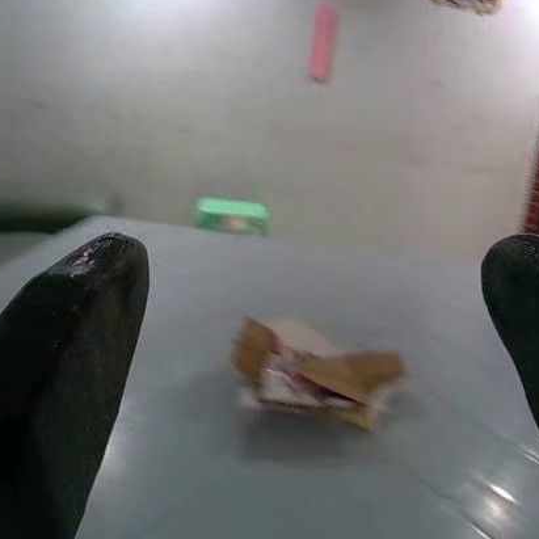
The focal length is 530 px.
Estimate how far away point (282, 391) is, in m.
0.42
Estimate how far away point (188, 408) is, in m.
0.43
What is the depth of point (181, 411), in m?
0.43
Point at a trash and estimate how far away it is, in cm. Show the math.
Location: (294, 369)
Edge pixels: (233, 355), (393, 387)
Size in pixels = √((393 − 233)² + (387 − 355)²) = 163 px
Actual size ≈ 14.3 cm
Depth = focal length × actual size ÷ size in pixels = 530 × 14.3 ÷ 163 = 46.5 cm
